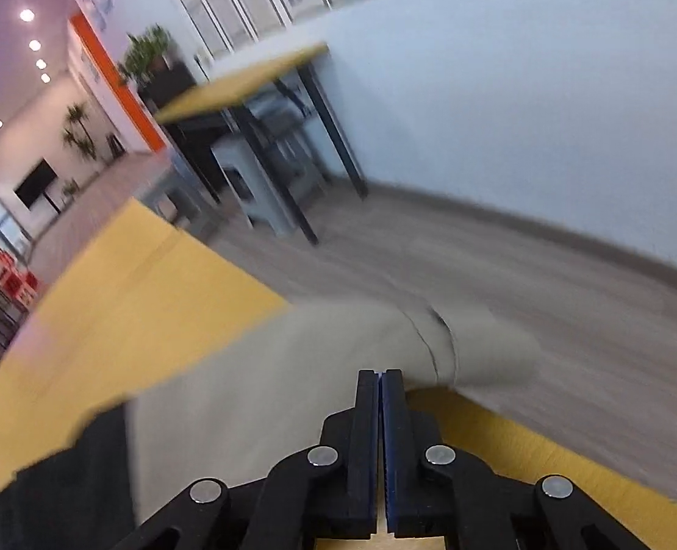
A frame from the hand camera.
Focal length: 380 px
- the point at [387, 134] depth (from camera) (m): 1.3
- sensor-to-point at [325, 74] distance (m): 1.3
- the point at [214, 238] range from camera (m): 2.1
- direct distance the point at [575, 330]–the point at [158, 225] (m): 1.0
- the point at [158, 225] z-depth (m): 0.6
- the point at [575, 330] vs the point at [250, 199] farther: point at [250, 199]
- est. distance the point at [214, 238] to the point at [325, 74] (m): 1.2
